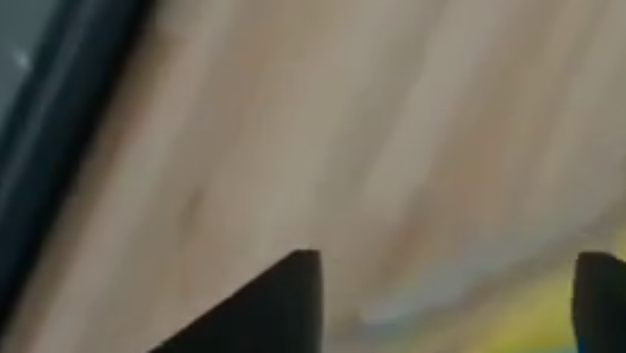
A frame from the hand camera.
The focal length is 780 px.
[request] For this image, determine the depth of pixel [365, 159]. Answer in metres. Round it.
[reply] Roughly 0.30 m from the viewpoint.
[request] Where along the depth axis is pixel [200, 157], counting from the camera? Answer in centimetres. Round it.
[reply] Looks like 33 cm.
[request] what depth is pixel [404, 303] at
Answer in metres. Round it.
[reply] Depth: 0.28 m.
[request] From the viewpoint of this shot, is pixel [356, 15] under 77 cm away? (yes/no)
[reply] yes
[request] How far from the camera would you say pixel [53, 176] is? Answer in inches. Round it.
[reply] About 14 in from the camera.
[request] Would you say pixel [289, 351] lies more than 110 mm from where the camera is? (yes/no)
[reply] no
